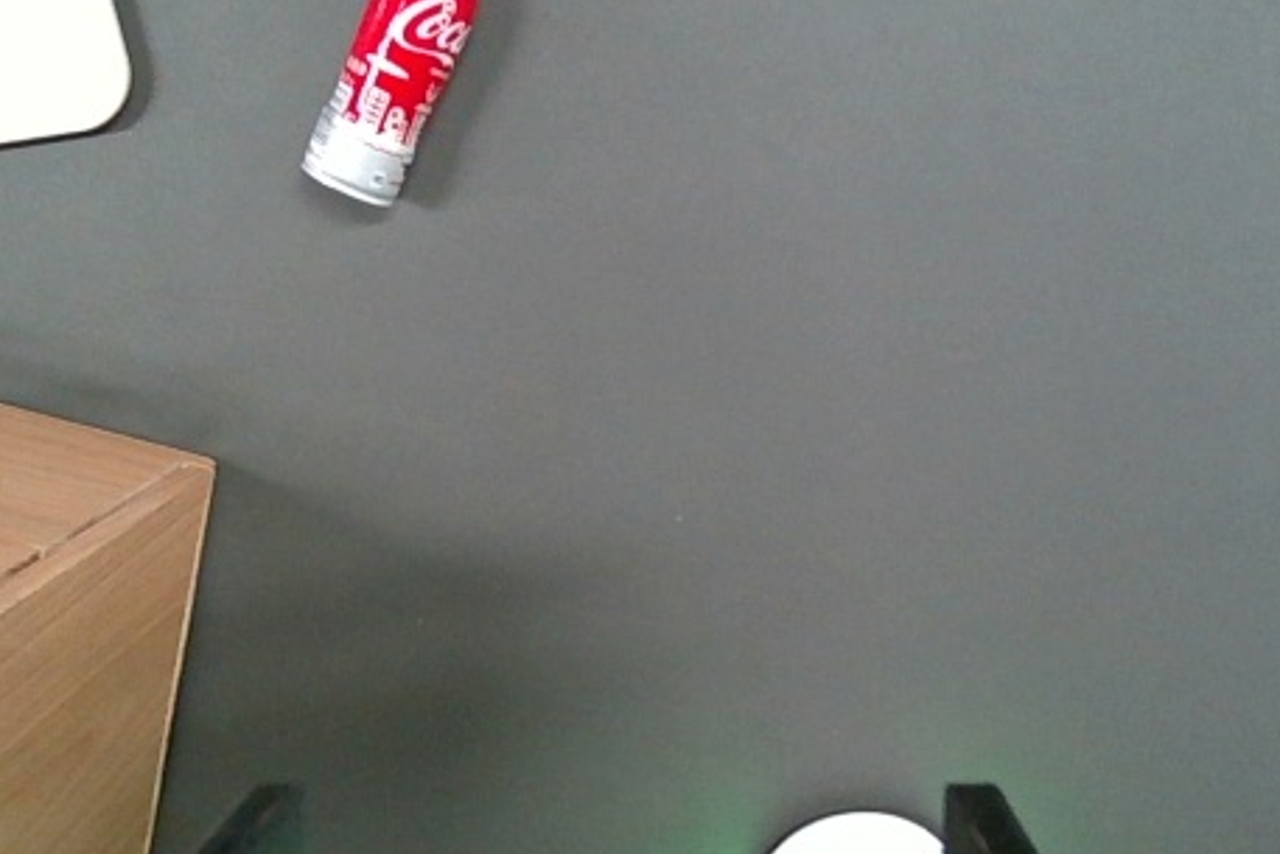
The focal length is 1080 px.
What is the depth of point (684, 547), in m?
0.683
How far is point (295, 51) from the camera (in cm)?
60.1
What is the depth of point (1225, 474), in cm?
68.2
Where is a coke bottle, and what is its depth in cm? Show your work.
Position in the image: (424, 1)
Edges: (367, 3), (463, 43)
Apparent size = sqrt((463 - 367)^2 + (43 - 3)^2) = 104 px
True size ≈ 5.2 cm
Depth = focal length * true size / apparent size = 1080 * 5.2 / 104 = 54.0 cm
